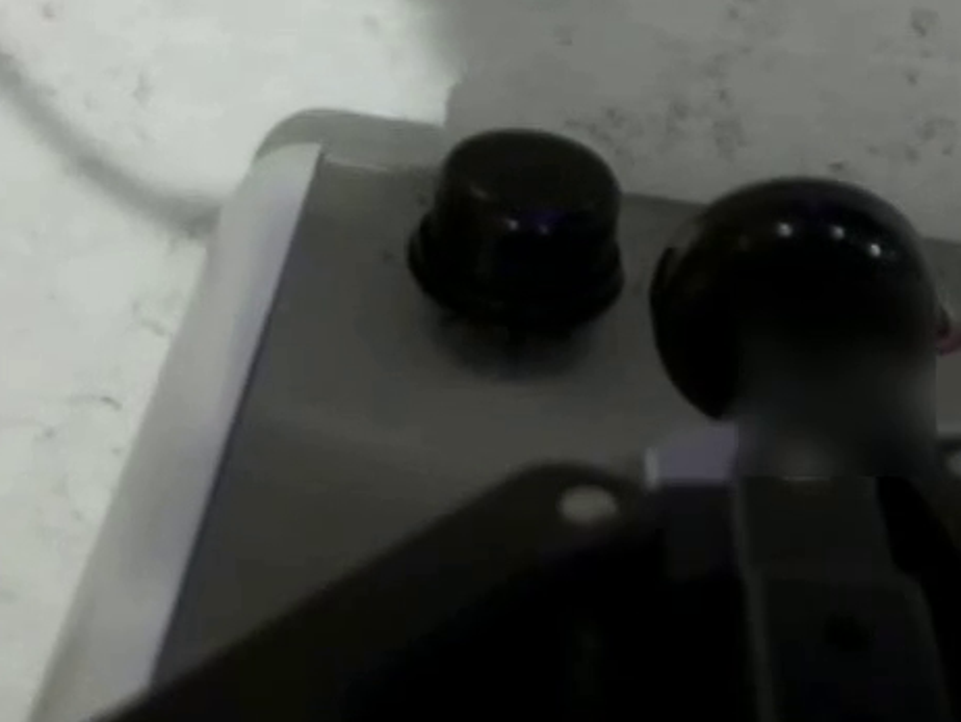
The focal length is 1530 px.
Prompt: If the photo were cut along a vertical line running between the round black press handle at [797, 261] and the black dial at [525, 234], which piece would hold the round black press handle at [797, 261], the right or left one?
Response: Right.

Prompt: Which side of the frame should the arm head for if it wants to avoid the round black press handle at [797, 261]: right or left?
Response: Left.

